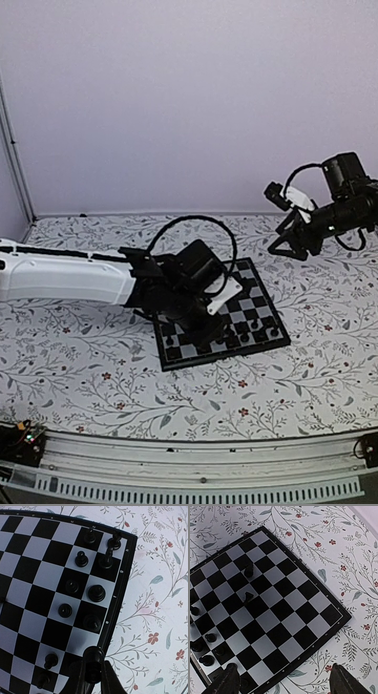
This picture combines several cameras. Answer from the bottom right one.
Prompt: Along the viewing direction, how far away is the board at (286, 604) in millimeters? No need to be exact.
Response: 302 millimetres

Prompt: how far left or right do the fingers have to go to be in line with the board at (286, 604)
Give it in millimeters. No need to be exact.
Response: 7 millimetres to the right

